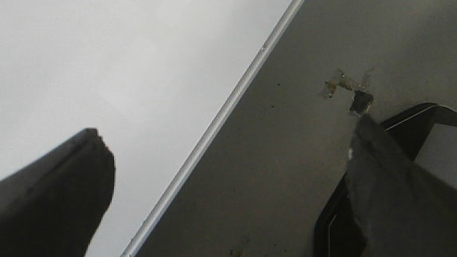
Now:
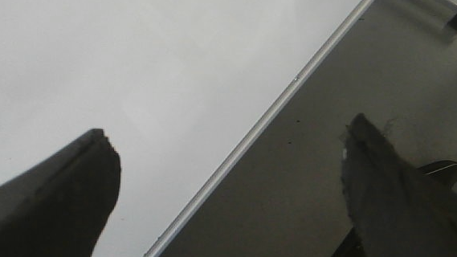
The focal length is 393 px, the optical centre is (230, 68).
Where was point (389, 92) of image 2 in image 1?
[364, 44]
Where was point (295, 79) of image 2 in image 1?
[263, 49]
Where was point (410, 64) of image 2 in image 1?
[382, 13]
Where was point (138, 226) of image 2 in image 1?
[121, 219]
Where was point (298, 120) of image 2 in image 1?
[278, 84]
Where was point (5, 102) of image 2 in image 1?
out of view
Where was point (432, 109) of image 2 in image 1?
[406, 55]
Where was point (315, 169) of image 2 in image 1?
[300, 129]
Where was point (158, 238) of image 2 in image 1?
[144, 226]
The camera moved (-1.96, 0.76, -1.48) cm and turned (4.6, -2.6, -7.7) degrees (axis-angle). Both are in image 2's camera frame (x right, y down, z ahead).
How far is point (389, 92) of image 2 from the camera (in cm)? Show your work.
Same point in image 1: (364, 44)
Lens distortion: small
Corrected for the turn = (364, 44) rotated by (-4.6, 2.6, 7.7) degrees = (384, 95)
Shift in x = 384 - 389 = -5 px, too small to triangulate
Depth by eye ≈ 115.2 cm
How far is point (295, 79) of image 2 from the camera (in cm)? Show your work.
Same point in image 1: (263, 49)
Lens distortion: small
Corrected for the turn = (263, 49) rotated by (-4.6, 2.6, 7.7) degrees = (281, 86)
Shift in x = 281 - 295 = -14 px
Pixels from centre = 281 - 230 = 51 px
Depth = (focal length × move right - pixels from centre × move ahead) / shift = (393 × (-1.96) - 51 × (-1.48)) / (-14) = (-770.28 - (-75.48)) / (-14) = -694.8 / (-14) = 49.6 cm
